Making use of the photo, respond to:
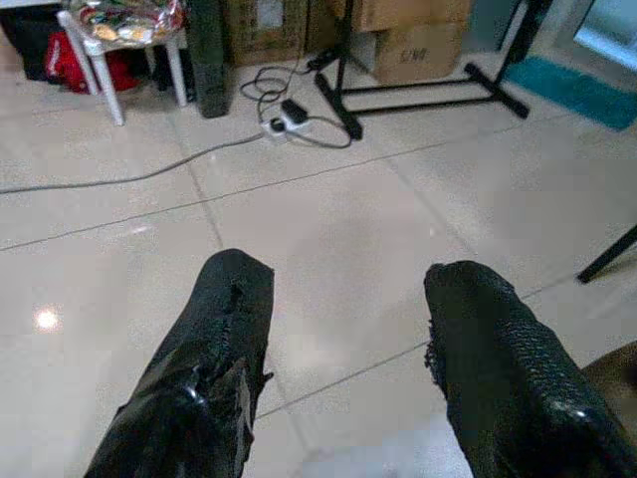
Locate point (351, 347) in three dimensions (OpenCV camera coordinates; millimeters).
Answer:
(63, 217, 788)

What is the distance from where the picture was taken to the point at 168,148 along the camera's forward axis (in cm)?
112.8

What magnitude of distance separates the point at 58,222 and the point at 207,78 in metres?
0.56

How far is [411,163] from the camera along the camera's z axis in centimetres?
116.3

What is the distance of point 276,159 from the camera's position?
1128mm

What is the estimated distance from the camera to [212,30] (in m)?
1.07

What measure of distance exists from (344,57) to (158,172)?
25.12 inches

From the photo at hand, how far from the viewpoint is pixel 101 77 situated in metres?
1.07

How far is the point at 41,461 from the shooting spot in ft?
2.04

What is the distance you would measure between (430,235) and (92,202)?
829mm

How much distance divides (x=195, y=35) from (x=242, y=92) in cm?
29.0

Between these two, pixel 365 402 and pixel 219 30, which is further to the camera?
pixel 219 30

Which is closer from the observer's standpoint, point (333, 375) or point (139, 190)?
point (333, 375)

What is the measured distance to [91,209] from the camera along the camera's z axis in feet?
3.17

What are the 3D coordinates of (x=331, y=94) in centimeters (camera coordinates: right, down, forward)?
(4.1, -46.5, 132.2)

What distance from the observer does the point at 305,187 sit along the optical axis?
1.06m

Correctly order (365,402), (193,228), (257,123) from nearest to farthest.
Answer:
(365,402)
(193,228)
(257,123)

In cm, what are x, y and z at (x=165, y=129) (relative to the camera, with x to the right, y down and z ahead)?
(-45.2, -31.2, 118.4)

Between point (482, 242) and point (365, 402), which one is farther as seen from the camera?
point (482, 242)

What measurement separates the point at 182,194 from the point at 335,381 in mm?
596

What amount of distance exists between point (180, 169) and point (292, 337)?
567 mm

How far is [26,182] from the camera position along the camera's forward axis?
1006 millimetres

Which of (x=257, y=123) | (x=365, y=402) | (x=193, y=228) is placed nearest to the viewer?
(x=365, y=402)
